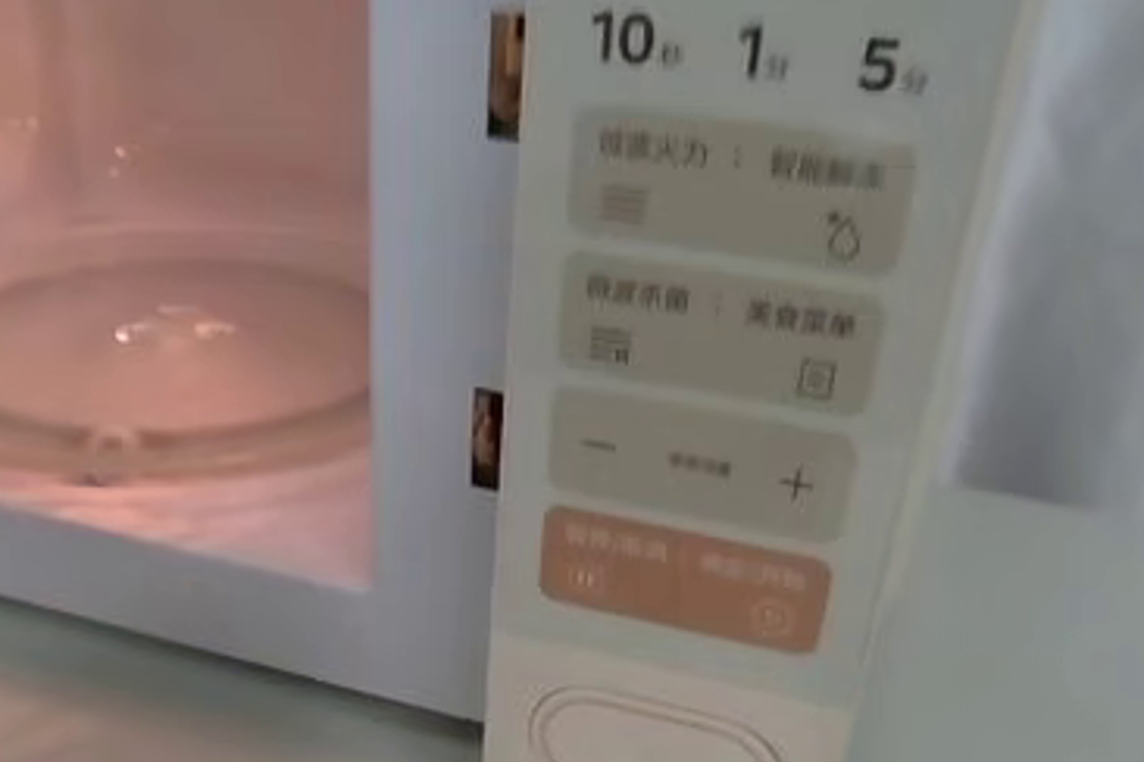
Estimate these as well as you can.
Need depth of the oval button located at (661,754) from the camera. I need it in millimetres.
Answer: 273
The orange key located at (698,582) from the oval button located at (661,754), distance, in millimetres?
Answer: 46
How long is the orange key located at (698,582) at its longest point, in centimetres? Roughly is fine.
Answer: 6
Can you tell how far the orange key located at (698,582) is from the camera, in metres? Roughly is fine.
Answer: 0.25
